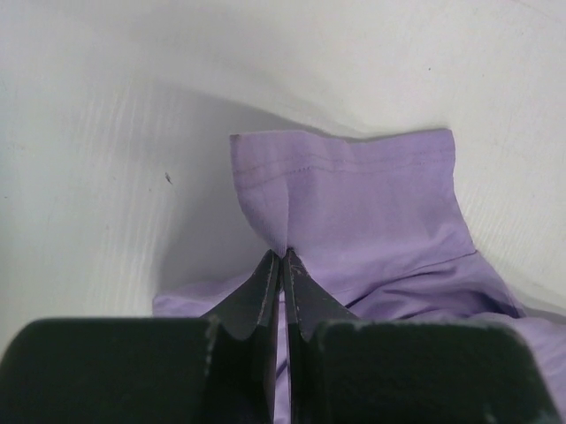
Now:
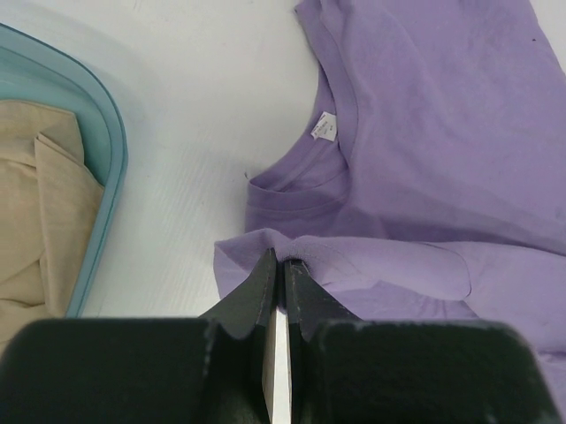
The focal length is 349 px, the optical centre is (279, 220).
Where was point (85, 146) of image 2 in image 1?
out of view
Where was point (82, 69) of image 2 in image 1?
out of view
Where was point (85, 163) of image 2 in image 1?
out of view
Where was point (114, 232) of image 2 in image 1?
out of view
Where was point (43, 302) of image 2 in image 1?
out of view
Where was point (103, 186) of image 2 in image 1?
out of view
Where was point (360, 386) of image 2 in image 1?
on the gripper
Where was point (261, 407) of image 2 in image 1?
on the gripper
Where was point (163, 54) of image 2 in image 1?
out of view
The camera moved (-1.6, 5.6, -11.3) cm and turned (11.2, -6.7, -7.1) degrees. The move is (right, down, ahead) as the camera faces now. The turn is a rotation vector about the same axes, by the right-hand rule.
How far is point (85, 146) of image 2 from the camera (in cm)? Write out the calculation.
Match in image 1: out of view, so can't triangulate
Depth ≈ 31.7 cm
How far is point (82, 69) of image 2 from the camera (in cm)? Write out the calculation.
Match in image 1: out of view, so can't triangulate
Depth ≈ 24.6 cm
